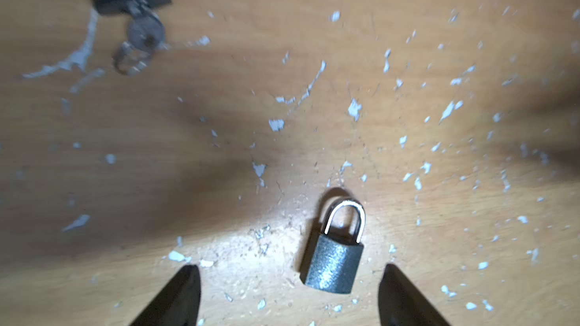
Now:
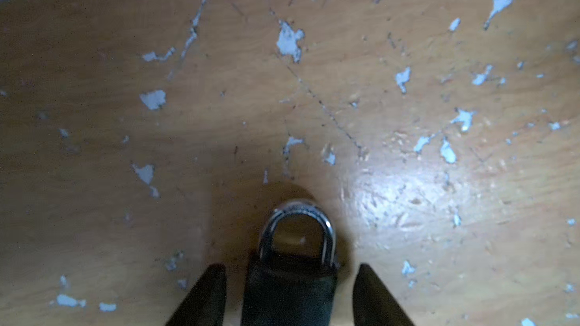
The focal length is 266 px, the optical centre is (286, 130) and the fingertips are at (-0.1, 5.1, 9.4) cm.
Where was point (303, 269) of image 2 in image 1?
[345, 241]
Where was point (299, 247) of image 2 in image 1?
[341, 230]
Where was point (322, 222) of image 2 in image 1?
[360, 212]
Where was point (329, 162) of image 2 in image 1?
[363, 180]
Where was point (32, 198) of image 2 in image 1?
[176, 174]
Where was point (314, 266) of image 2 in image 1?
[351, 240]
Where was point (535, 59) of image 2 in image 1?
[457, 143]
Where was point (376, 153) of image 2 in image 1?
[385, 178]
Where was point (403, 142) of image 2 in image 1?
[399, 174]
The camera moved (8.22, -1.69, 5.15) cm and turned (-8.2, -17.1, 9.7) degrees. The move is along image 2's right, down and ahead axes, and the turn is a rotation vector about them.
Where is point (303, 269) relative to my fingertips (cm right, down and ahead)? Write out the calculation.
Match in image 1: (345, 241)
Lens distortion: small
With the camera's turn undone = (345, 241) rotated by (8.2, 17.1, -9.7) degrees = (449, 190)
Shift in x = 449 - 303 = 146 px
Pixels from centre = 449 - 286 = 163 px
Depth = (focal length · move right - pixels from centre · move ahead) / shift = (266 · 8.22 - 163 · 5.15) / 146 = (2186.52 - 839.45) / 146 = 1347.07 / 146 = 9.2 cm
Right of the camera ≈ 0.6 cm
Down from the camera ≈ 4.5 cm
Offset = (right, down, depth) - fingertips = (0.6, 4.5, 9.2) - (-0.1, 5.1, 9.4) = (0.7, -0.6, -0.2) cm
Would the fingertips close on that exact spot? yes
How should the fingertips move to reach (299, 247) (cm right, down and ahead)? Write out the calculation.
Match in image 1: (341, 230)
Lens distortion: small
With the camera's turn undone = (341, 230) rotated by (8.2, 17.1, -9.7) degrees = (442, 179)
Shift in x = 442 - 299 = 143 px
Pixels from centre = 442 - 286 = 156 px
Depth = (focal length · move right - pixels from centre · move ahead) / shift = (266 · 8.22 - 156 · 5.15) / 143 = (2186.52 - 803.4) / 143 = 1383.12 / 143 = 9.7 cm
Right of the camera ≈ 0.5 cm
Down from the camera ≈ 4.0 cm
Offset = (right, down, depth) - fingertips = (0.5, 4.0, 9.7) - (-0.1, 5.1, 9.4) = (0.6, -1.1, 0.3) cm
Would the fingertips close on that exact spot? maybe
